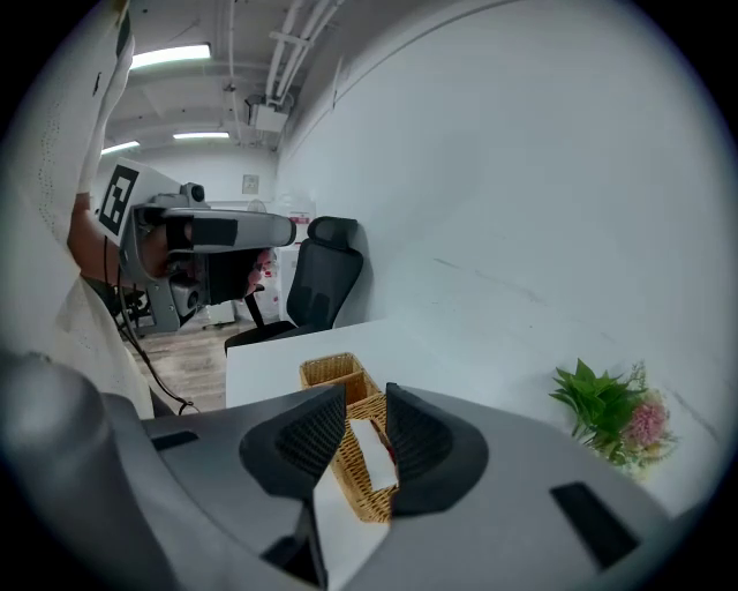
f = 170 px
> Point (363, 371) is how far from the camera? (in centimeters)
35.6 centimeters
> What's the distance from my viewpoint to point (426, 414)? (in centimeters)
7.2 centimeters
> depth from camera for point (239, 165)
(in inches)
120.6 inches
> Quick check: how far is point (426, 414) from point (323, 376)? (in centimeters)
34.6 centimeters
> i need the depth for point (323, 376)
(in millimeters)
369 millimeters
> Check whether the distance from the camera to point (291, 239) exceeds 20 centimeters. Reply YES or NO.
NO
